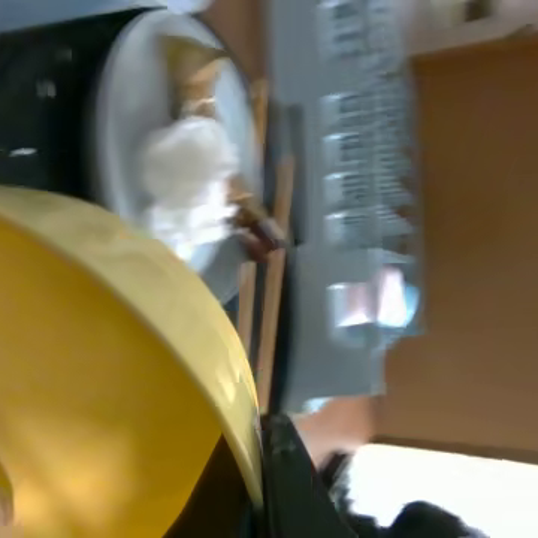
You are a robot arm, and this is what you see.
Query: Determine if the end effector, advanced 5.2 centimeters along its pointing direction, would still be short of the adjacent round yellow bowl @ (94, 351). Answer in JSON.
Result: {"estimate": false}
Query: Is it a move to the right to line the TCP up with the adjacent round yellow bowl @ (94, 351)? Answer in JSON.
Result: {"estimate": false}
